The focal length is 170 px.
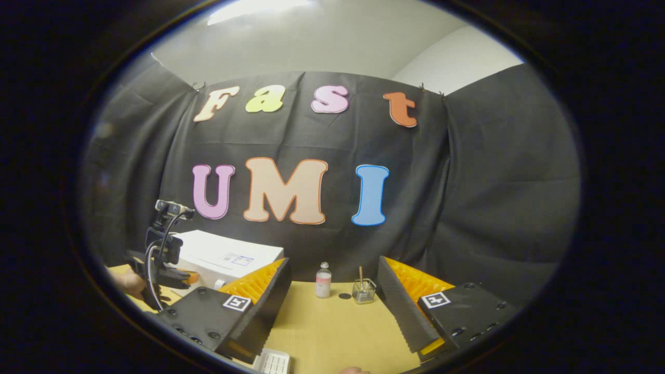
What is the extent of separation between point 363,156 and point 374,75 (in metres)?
1.762

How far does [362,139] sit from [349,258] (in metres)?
0.638

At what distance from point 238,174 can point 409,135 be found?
34.71 inches

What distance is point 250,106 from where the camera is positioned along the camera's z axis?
0.710 meters

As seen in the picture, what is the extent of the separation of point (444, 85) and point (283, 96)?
1150mm

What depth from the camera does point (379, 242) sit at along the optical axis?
0.737m

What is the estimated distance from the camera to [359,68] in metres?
1.490

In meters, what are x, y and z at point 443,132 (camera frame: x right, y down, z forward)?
(0.655, -0.391, 0.769)

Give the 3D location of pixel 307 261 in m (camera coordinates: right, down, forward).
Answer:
(-0.119, 0.369, 0.699)

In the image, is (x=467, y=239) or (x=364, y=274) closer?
(x=467, y=239)

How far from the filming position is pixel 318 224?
2.328 ft

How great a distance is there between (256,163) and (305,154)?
9.10 inches

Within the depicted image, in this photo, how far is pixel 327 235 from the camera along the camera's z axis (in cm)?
71.3

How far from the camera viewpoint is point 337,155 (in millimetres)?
724

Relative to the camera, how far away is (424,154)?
0.763 m

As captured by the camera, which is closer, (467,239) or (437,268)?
(467,239)

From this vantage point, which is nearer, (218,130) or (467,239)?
(467,239)

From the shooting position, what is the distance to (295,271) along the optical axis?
2.269 ft

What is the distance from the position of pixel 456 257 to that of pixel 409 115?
878mm

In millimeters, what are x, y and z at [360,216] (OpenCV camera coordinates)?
(122, 132, 731)

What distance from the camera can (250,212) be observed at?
677mm
